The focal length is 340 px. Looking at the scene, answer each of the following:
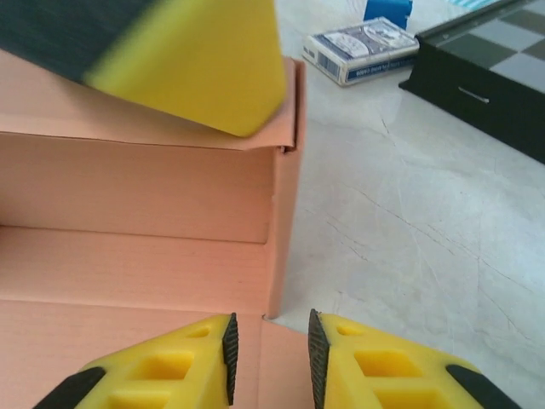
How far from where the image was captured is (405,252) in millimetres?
173

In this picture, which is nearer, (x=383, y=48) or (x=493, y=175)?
(x=493, y=175)

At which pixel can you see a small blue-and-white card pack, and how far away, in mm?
(362, 51), 276 mm

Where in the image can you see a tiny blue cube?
[387,10]

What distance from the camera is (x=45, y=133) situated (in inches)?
3.26

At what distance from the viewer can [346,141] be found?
0.23m

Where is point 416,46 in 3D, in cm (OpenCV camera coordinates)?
(12.7, -13.6, 28.4)

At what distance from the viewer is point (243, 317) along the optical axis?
0.15 m

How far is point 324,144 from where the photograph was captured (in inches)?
9.00

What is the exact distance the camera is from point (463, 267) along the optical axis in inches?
6.57

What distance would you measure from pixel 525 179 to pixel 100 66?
24.5cm

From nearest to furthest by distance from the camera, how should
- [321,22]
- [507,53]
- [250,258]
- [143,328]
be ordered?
1. [143,328]
2. [250,258]
3. [507,53]
4. [321,22]

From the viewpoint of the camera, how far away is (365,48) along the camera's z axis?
281 mm

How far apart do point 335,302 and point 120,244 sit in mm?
113

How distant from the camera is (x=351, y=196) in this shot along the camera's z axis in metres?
0.20

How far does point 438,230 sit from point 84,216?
18.5 centimetres

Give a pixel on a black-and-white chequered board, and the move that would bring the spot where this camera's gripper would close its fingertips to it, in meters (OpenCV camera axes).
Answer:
[494,77], offset (0.145, -0.118, 0.122)

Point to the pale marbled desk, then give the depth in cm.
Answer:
(426, 221), 18.6 cm

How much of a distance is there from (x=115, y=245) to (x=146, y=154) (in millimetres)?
75

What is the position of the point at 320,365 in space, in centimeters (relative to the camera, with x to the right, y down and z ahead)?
(1.2, 3.7, 7.8)

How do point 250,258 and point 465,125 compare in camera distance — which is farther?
point 465,125
